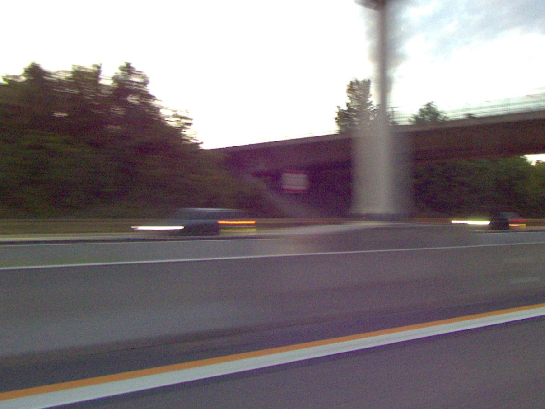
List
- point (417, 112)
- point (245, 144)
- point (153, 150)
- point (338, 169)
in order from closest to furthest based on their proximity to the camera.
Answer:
point (417, 112), point (153, 150), point (245, 144), point (338, 169)

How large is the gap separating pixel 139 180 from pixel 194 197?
14.1ft

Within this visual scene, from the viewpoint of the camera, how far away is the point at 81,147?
3347 centimetres

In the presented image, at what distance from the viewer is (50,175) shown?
3073cm

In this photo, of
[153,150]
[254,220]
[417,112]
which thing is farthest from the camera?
[153,150]

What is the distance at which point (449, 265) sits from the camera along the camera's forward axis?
695 centimetres

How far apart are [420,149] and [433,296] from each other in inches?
1154

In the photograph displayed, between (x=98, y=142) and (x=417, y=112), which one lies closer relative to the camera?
(x=417, y=112)

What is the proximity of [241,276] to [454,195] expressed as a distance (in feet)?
153

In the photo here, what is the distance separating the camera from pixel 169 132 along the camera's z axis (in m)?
35.9

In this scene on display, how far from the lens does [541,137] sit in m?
27.8

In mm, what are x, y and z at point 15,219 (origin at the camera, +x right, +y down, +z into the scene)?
(-16112, 904, 29173)

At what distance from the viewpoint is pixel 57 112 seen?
3350cm

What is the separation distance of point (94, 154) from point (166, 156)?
5.99 metres

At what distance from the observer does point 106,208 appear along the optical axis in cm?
3221

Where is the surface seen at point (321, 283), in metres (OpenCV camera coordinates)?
(0.65, 1.00, 5.84)

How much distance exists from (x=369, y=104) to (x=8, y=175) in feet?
89.2

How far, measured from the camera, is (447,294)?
672cm

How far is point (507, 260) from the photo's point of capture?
24.8 feet

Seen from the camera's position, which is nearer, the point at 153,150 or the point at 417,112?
the point at 417,112

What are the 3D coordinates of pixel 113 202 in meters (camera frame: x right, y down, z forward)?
(-11.40, -0.17, 32.86)

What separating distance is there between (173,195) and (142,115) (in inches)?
260

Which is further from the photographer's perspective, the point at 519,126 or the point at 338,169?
the point at 338,169
